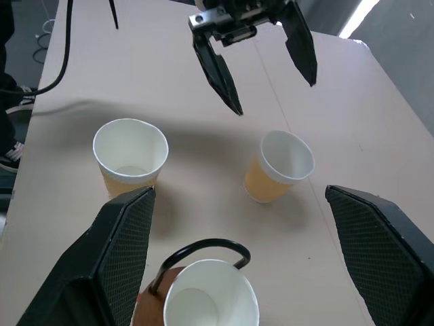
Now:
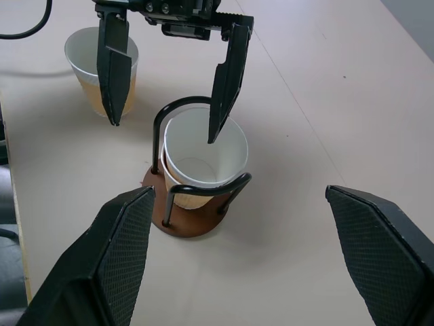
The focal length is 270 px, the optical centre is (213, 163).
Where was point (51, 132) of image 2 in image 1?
[59, 212]
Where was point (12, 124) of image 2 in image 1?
[23, 196]
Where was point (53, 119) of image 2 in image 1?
[66, 197]
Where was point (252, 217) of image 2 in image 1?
out of view
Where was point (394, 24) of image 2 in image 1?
out of view
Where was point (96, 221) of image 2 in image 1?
on the gripper
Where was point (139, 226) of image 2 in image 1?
on the gripper
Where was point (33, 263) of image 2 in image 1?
out of view
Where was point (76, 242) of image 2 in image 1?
on the gripper
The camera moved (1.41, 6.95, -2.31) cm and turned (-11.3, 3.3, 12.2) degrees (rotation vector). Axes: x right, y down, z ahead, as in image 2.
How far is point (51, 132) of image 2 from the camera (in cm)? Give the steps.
Match in image 1: (59, 212)
Lens distortion: small
Without the rotation = (59, 212) rotated by (11.3, -3.3, -12.2) degrees = (51, 192)
Parallax in y = 192 - 132 = 60 px
Pixels from centre = 192 - 163 = 29 px
Depth = (focal length * move down - pixels from centre * move ahead) / parallax = (270 * 6.95 - 29 * (-2.31)) / 60 = (1876.5 - (-66.99)) / 60 = 1943.49 / 60 = 32.4 cm
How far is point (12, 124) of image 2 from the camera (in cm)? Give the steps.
Match in image 1: (23, 196)
Lens distortion: small
Without the rotation = (23, 196) rotated by (11.3, -3.3, -12.2) degrees = (9, 185)
Parallax in y = 185 - 124 = 61 px
Pixels from centre = 185 - 163 = 22 px
Depth = (focal length * move down - pixels from centre * move ahead) / parallax = (270 * 6.95 - 22 * (-2.31)) / 61 = (1876.5 - (-50.82)) / 61 = 1927.32 / 61 = 31.6 cm
